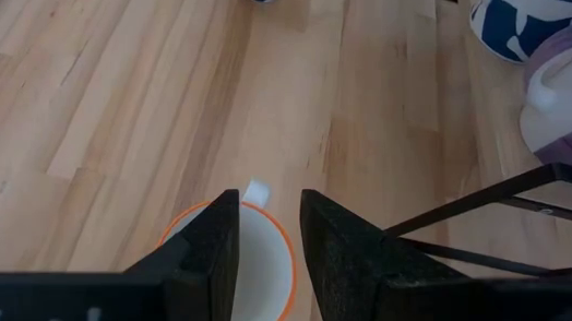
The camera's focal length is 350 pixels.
The orange lip at [293, 290] is the target. How far do I shift sideways and vertically to align (inches)? No need to be exact. Answer: Slide 1in right and 4in down.
how far forward along the gripper's pointing direction is the orange-rimmed mug at [266, 276] relative to the finger tips
[inches] No need to be exact. Answer: Looks like 3in.
Identify whether the end effector should move up or down in the wrist image to point at the orange-rimmed mug at [266, 276]. Answer: Down in the wrist-cam view.
